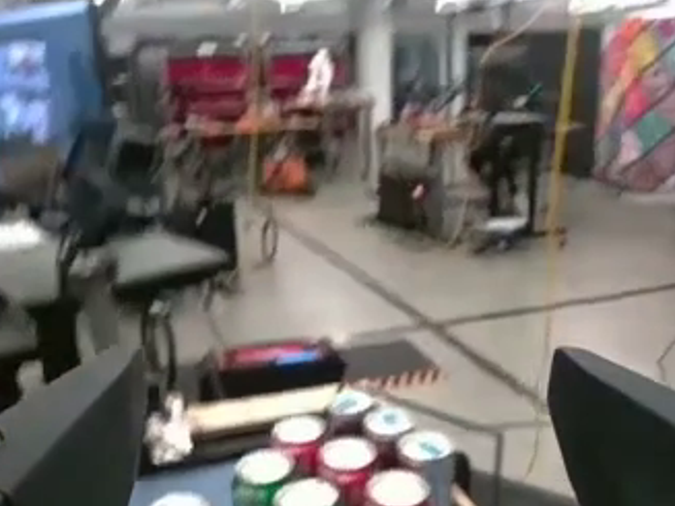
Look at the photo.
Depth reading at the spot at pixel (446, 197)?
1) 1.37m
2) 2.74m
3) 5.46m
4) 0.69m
3

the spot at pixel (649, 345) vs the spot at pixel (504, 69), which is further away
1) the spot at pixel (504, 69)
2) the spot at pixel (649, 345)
1

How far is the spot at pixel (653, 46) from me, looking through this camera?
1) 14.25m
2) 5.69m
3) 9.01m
2

